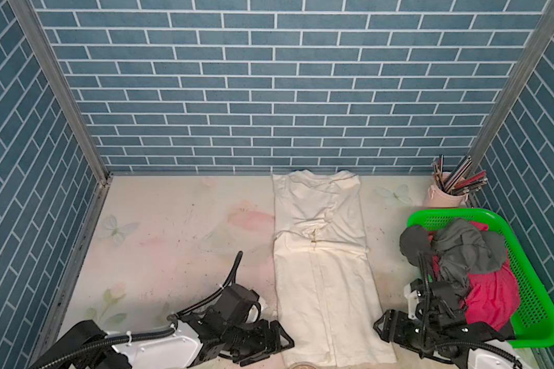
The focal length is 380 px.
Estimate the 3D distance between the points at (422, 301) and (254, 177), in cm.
68.4
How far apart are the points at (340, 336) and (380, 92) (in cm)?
65.3
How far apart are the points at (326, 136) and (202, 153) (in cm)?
39.3
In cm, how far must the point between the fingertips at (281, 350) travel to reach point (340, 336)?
14.9
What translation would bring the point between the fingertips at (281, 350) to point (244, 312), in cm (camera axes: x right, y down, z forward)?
-7.4, -12.0, -13.1
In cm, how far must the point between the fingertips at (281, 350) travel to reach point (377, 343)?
22.7
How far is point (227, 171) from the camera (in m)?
1.269
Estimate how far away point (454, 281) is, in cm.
86.7
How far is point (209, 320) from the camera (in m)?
0.706
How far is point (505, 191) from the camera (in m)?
1.081
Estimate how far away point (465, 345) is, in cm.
59.4
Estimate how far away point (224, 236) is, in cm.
109.5
